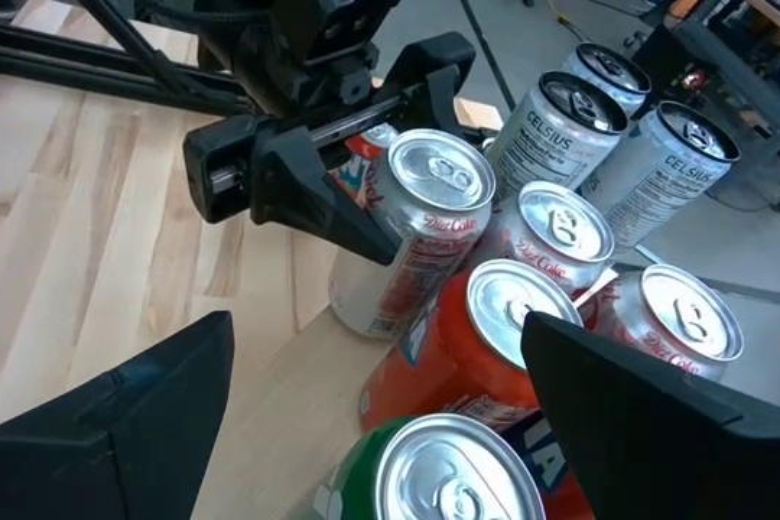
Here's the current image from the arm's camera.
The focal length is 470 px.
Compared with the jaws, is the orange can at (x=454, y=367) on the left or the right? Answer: Easy: right.
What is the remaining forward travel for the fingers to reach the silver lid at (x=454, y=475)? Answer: 0.9 cm forward.
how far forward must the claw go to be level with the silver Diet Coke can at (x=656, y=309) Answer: The silver Diet Coke can at (x=656, y=309): 9.7 cm.
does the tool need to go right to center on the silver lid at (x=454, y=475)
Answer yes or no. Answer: yes
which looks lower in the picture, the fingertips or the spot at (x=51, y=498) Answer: The spot at (x=51, y=498) is lower in the picture.
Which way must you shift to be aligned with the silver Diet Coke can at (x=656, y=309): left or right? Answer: Right for the silver Diet Coke can at (x=656, y=309).
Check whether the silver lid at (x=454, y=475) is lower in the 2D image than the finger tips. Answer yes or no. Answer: Yes.
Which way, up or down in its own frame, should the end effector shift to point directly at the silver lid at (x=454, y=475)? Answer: You'd move down.
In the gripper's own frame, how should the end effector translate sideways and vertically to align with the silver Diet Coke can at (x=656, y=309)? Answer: Shift 13.3 cm right and 4.4 cm down.
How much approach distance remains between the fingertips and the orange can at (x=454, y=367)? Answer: 6.2 cm more.
